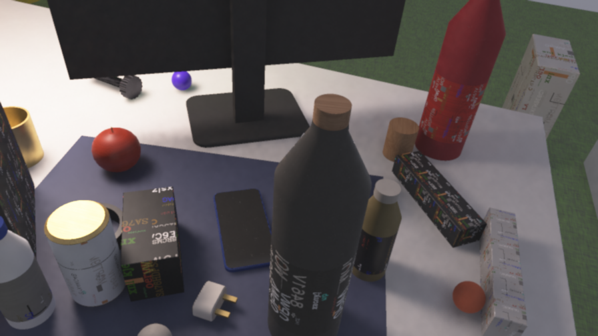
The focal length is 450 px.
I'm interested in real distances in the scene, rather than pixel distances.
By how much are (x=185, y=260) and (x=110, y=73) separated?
352 millimetres

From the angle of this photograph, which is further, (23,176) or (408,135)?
(408,135)

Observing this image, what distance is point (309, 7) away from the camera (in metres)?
0.779

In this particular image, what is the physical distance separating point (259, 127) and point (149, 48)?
0.773 ft

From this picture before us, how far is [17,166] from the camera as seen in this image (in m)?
0.614

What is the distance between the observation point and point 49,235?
479mm

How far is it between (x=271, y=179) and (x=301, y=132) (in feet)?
0.444

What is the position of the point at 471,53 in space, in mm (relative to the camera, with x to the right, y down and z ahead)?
(264, -175, 695)

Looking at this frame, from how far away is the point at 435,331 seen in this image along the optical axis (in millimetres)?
559

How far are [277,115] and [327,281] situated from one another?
500 millimetres

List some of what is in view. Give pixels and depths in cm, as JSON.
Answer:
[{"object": "cylinder", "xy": [400, 137], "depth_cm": 78.0}, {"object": "box", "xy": [438, 199], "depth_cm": 68.9}, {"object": "phone", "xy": [243, 230], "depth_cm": 65.3}, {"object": "charger", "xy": [211, 301], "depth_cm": 54.2}]

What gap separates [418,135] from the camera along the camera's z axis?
0.842 metres

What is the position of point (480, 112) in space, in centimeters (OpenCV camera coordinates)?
(38.6, -11.9, 96.7)

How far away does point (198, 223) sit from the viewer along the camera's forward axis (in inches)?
26.28

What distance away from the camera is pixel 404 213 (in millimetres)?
714

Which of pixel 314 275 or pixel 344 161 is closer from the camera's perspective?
pixel 344 161

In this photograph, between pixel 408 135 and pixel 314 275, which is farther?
pixel 408 135

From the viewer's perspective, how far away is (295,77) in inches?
40.46
